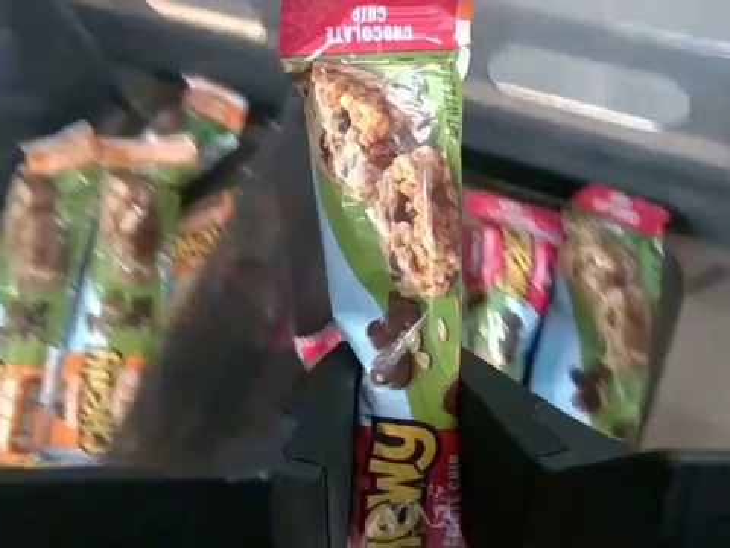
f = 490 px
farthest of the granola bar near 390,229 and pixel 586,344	pixel 586,344
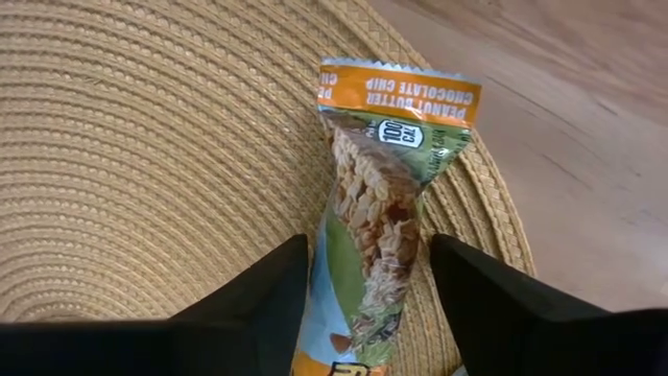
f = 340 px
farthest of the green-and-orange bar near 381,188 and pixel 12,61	pixel 12,61
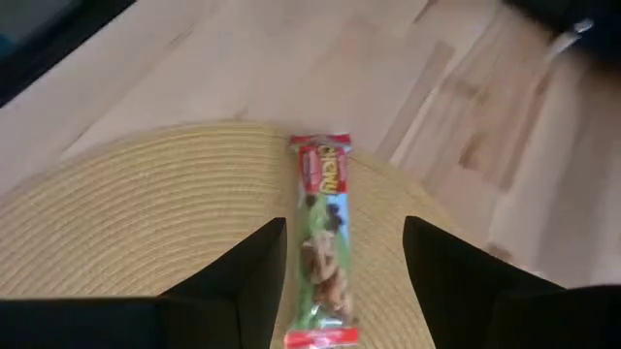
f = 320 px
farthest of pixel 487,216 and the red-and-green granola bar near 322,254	pixel 487,216
